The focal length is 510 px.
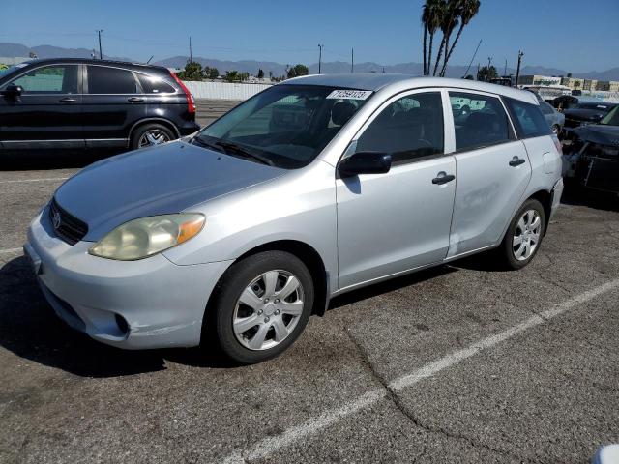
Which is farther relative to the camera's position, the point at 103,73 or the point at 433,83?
the point at 103,73

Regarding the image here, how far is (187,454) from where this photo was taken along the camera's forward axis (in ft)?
7.52

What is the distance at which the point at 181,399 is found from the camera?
2672mm

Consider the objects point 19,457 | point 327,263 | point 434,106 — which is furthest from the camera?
point 434,106

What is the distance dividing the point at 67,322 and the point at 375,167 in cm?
194

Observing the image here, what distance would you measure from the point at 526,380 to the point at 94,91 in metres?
7.38

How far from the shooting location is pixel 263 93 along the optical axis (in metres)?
4.38

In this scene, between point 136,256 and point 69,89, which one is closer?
point 136,256

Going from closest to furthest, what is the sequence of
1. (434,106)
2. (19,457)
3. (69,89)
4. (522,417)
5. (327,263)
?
(19,457)
(522,417)
(327,263)
(434,106)
(69,89)

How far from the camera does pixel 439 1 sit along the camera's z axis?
149 ft

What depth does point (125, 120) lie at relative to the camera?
318 inches

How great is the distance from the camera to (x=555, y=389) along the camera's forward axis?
294 centimetres

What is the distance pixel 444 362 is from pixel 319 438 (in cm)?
108

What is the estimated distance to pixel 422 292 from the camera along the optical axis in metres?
4.18

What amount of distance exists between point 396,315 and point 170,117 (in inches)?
236

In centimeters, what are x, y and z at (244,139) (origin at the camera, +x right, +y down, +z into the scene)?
(-49, -69, 382)

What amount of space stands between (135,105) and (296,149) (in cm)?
561

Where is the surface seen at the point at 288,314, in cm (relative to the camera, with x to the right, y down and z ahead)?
(-12, 49, 305)

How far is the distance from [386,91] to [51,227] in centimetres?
233

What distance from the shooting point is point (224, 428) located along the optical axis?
8.12ft

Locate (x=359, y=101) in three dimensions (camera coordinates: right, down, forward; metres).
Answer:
(0.34, -0.90, 3.50)

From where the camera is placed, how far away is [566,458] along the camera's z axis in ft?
7.86

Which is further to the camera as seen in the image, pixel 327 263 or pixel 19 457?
pixel 327 263
